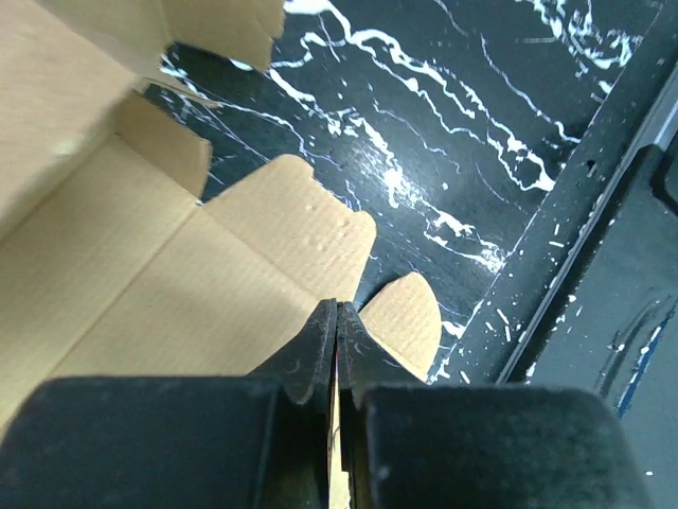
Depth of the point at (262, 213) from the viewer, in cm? 19.5
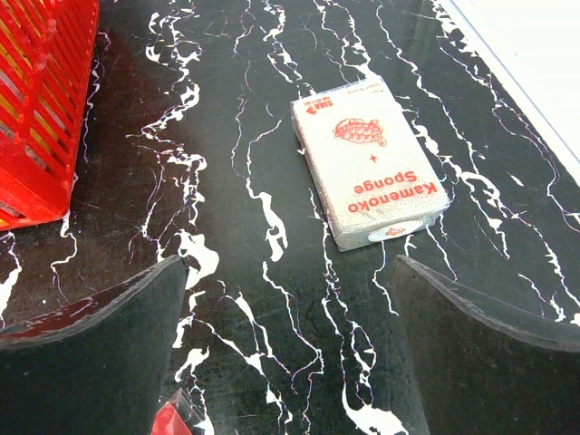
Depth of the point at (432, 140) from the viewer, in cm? 26.2
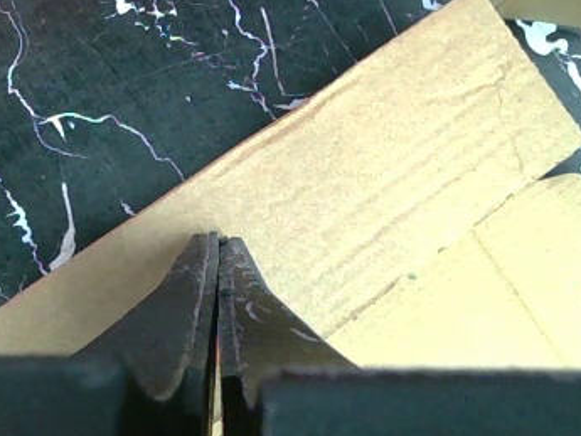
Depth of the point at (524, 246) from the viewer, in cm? 26.3
